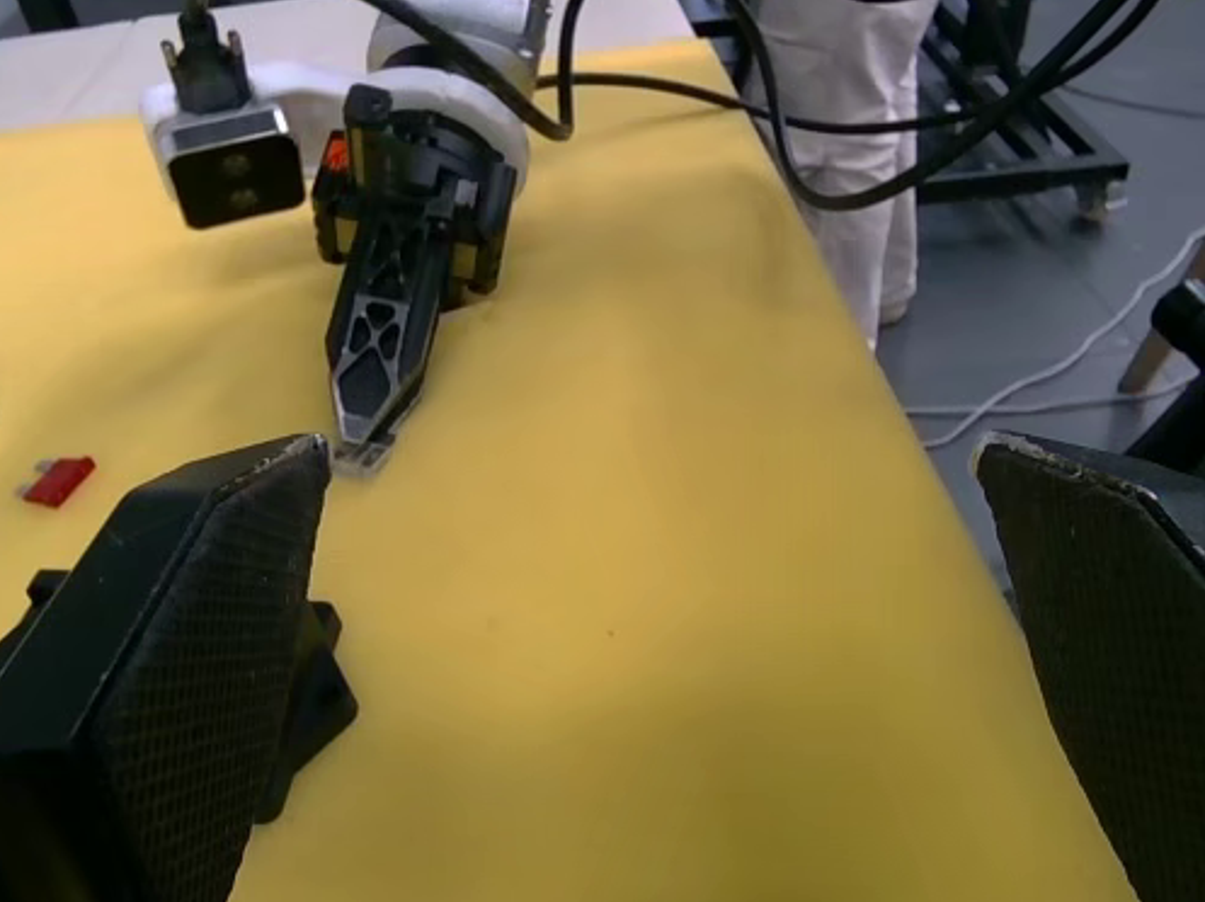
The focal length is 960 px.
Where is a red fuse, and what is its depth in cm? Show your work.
Pixel: (61, 478)
Edges: (32, 503), (76, 459)
Span in the image = sqrt((76 - 32)^2 + (503 - 459)^2) = 62 px
Real span: about 1.8 cm
Distance = focal length * real span / span in the image = 960 * 1.8 / 62 = 27.9 cm
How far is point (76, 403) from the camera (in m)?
0.320
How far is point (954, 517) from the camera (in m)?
0.232
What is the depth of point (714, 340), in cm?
30.1
